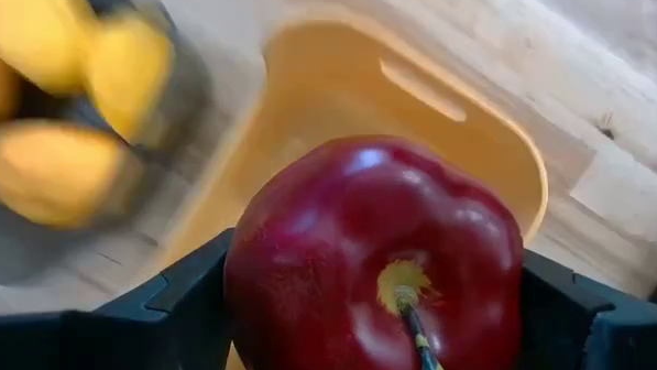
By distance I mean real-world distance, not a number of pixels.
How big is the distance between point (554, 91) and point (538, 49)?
0.030 metres

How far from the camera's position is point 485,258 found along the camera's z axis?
70 mm

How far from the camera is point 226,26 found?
0.735 ft

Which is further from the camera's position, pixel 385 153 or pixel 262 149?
pixel 262 149

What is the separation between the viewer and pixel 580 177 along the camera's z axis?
236 mm

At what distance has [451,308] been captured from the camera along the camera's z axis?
0.069 meters

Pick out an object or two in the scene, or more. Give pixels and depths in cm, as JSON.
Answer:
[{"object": "dark red apple", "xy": [378, 259], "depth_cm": 6.8}]

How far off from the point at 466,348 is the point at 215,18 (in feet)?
0.749

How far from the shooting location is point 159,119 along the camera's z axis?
0.185m

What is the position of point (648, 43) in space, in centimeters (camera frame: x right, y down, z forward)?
(20.8, -9.2, 23.0)

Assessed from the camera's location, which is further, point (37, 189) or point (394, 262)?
point (37, 189)

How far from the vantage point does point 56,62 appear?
0.603 ft

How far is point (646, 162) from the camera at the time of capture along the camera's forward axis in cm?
23.6

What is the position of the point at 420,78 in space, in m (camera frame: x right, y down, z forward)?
(0.042, -0.048, 0.161)

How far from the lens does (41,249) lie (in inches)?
9.17

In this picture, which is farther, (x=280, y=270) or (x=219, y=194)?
(x=219, y=194)

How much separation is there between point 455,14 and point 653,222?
0.195 m
